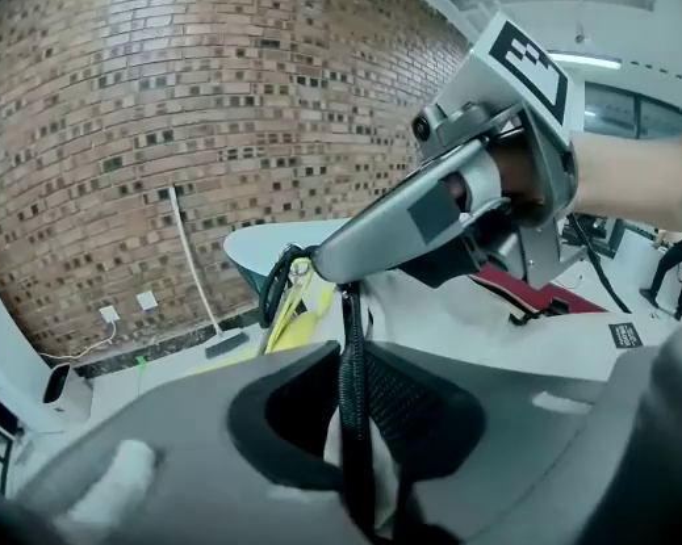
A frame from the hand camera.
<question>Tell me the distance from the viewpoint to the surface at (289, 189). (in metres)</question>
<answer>0.978 m.</answer>
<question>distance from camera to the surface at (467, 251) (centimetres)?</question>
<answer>13.3 cm.</answer>
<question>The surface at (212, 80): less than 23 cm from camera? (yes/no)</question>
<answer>No.</answer>
